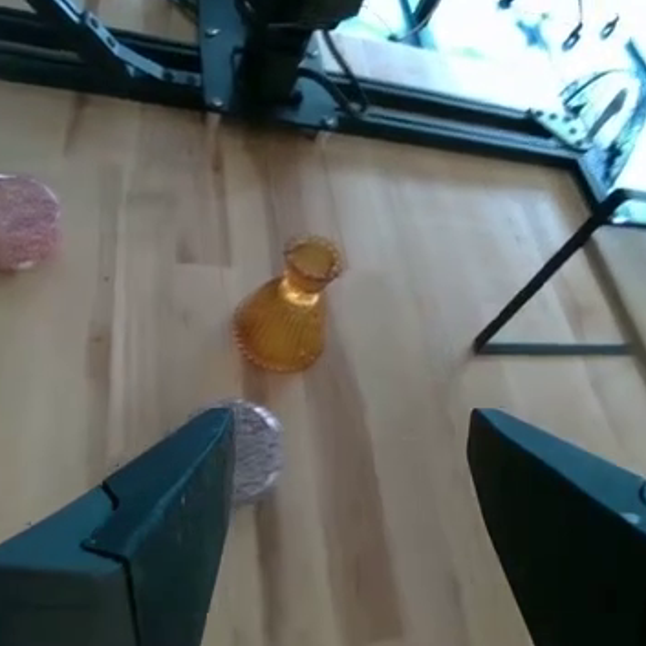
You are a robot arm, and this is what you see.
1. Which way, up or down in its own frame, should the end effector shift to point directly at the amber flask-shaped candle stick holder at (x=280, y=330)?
down
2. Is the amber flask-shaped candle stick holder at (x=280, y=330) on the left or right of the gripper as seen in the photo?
left
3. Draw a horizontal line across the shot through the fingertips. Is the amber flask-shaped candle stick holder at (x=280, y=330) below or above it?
above
